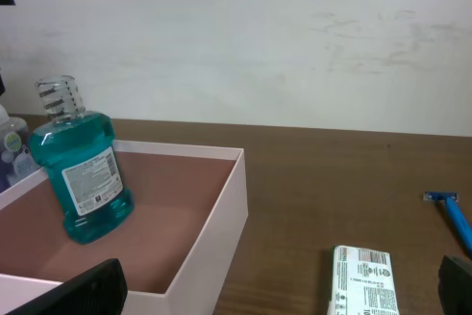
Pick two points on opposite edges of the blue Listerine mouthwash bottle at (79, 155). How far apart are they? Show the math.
Actual size ≈ 17.2 cm
Opposite edges: (46, 79), (112, 229)
Size in pixels = √((112 − 46)² + (229 − 79)²) = 164 px
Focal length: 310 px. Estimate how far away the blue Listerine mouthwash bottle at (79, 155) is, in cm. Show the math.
Depth = focal length × actual size ÷ size in pixels = 310 × 17.2 ÷ 164 = 32.5 cm
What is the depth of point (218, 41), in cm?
57.8
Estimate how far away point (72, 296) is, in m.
0.072
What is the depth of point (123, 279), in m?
0.097
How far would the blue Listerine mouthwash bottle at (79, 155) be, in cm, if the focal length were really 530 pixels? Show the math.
Depth = focal length × actual size ÷ size in pixels = 530 × 17.2 ÷ 164 = 55.6 cm
